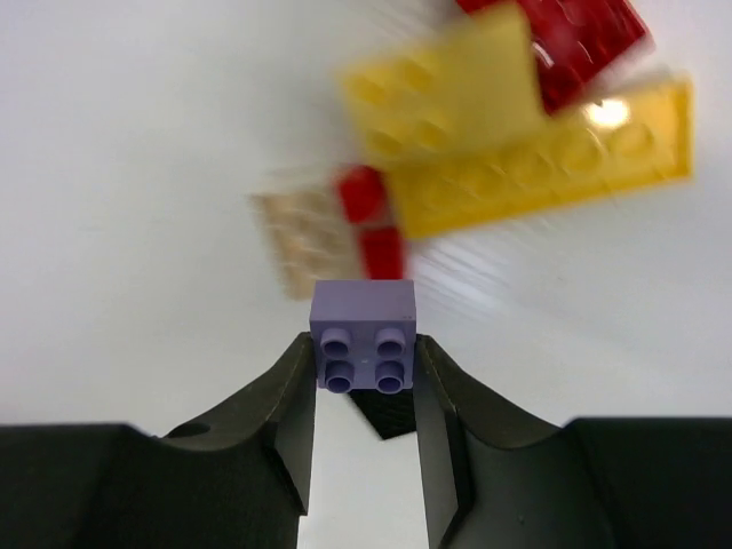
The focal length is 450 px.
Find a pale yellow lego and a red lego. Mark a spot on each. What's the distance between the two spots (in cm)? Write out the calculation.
Pale yellow lego: pixel (459, 92), depth ~ 12.1 cm
Red lego: pixel (580, 34), depth ~ 12.1 cm
Difference in the image plane ~ 3.7 cm
Depth difference = 12.1 - 12.1 = 0.0 cm
Straight-line distance = sqrt(difference in the image plane**2 + depth difference**2) = sqrt(3.7**2 + 0.0**2) = 3.7 cm
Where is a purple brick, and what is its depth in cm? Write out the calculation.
Pixel: (361, 319)
Edge pixels: (363, 280), (363, 388)
Apparent size = 388 - 280 = 108 px
Physical size ~ 3.4 cm
Distance = focal length * physical size / apparent size = 450 * 3.4 / 108 = 14.2 cm
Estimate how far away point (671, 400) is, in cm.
19.7
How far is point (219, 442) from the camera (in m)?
0.065
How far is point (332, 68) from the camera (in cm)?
15.3
